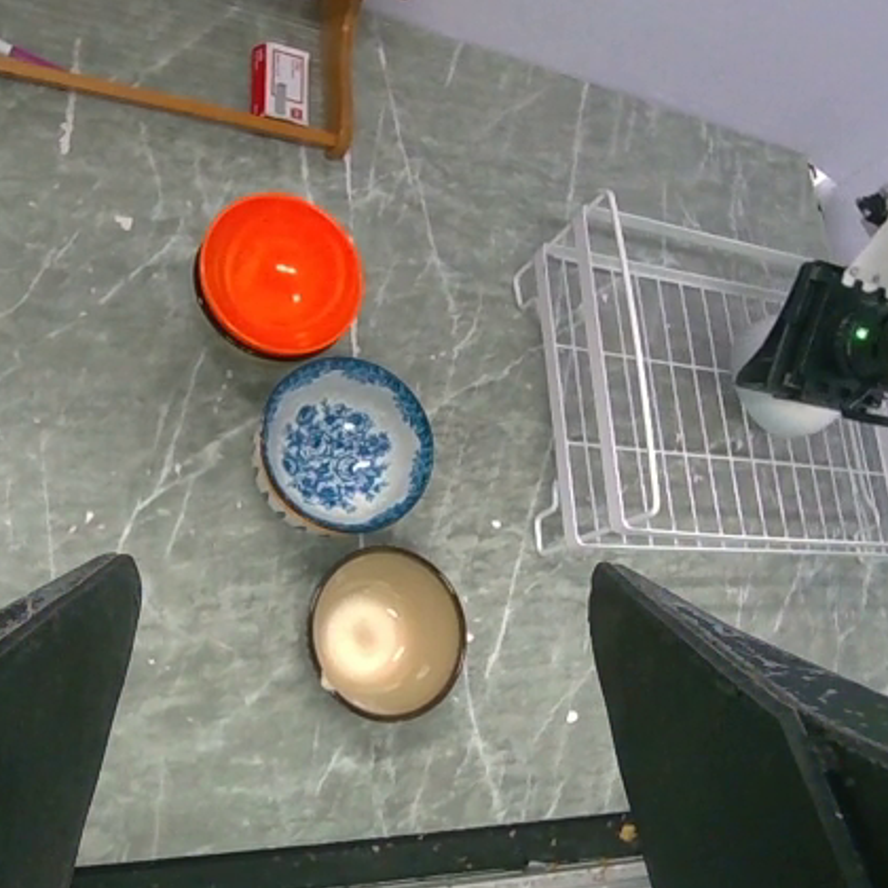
The blue-and-white bowl near (343, 436) appears at a camera distance of 59 centimeters.
The along-axis distance from the fingertips to the tan bowl near (385, 614) works out to 22 centimeters.
To line up with the blue-and-white bowl near (343, 436), the gripper must shift left.
The sideways correction needed to align the end effector with the tan bowl near (385, 614) is 1 centimeter to the right.
